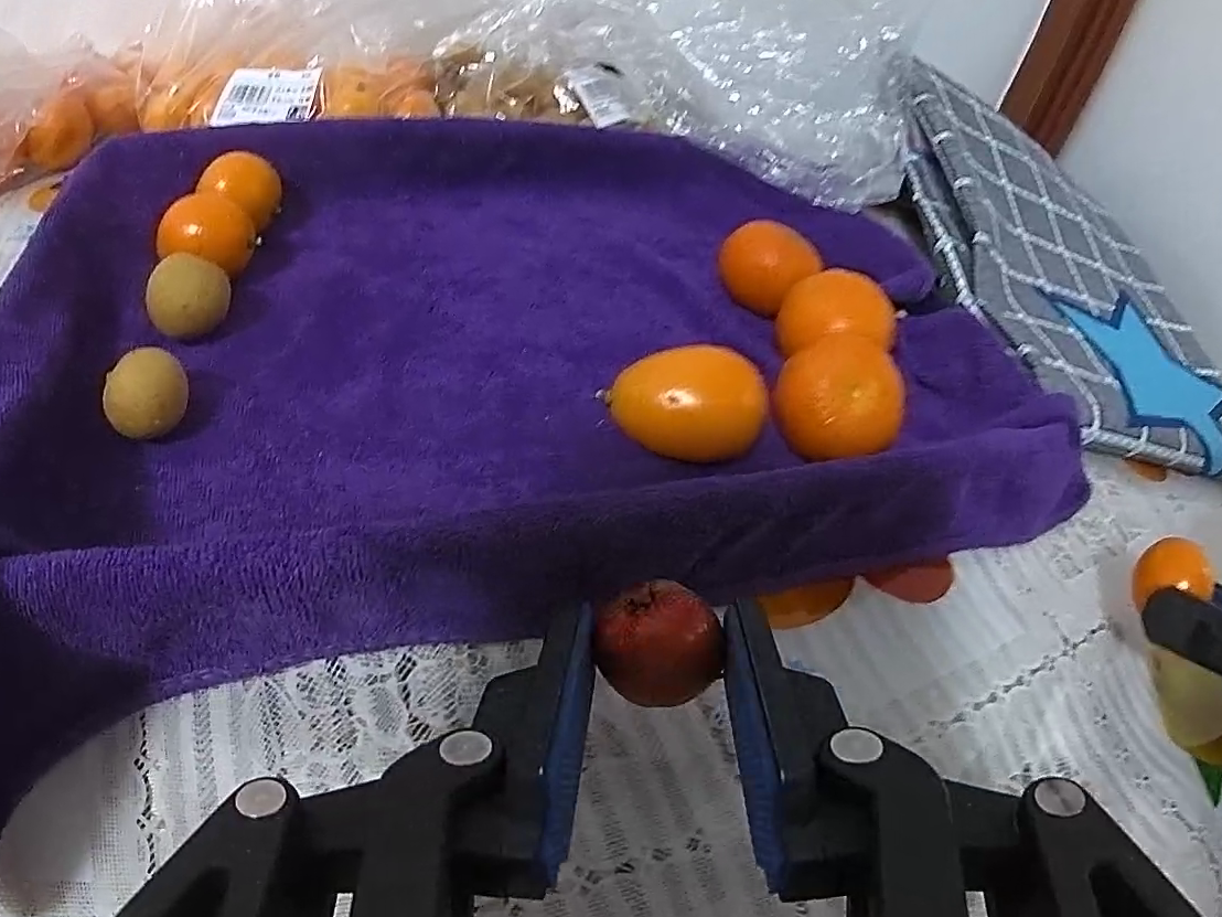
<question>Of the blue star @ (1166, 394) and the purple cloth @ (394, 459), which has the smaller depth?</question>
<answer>the purple cloth</answer>
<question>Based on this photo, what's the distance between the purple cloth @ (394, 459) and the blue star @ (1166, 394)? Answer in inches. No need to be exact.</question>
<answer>15 in</answer>
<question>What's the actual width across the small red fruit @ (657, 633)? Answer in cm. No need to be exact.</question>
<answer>2 cm</answer>
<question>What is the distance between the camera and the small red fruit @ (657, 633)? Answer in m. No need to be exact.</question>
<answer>0.11 m</answer>
